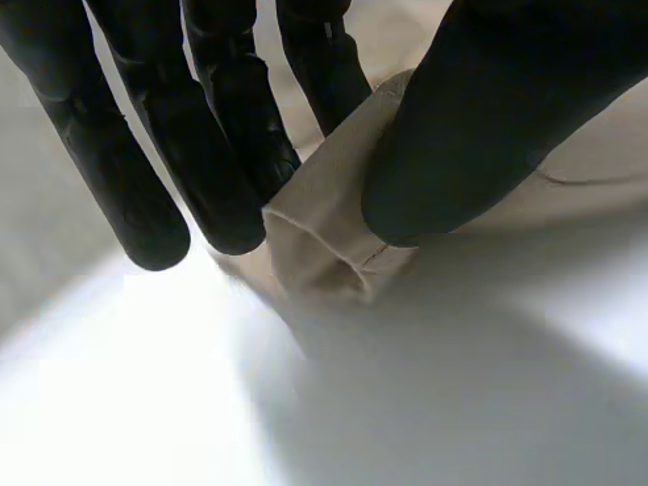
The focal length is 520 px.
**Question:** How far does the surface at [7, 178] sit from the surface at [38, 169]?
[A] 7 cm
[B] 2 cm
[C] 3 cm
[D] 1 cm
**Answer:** C

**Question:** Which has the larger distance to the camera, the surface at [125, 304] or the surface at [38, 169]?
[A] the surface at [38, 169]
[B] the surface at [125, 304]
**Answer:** A

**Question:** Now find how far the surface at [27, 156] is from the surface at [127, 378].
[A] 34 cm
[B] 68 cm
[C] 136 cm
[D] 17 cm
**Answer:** A

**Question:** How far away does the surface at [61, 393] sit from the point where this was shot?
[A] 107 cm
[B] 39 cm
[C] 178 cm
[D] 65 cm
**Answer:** B

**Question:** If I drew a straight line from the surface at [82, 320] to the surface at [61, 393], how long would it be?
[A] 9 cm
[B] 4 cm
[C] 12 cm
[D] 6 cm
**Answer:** C

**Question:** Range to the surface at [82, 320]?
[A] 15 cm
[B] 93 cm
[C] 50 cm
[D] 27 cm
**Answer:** C

